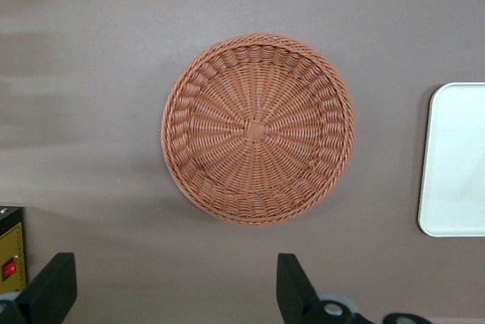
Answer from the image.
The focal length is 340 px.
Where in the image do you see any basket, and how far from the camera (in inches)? (258, 129), 22.2 in
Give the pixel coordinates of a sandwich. not in frame
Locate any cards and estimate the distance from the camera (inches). not visible
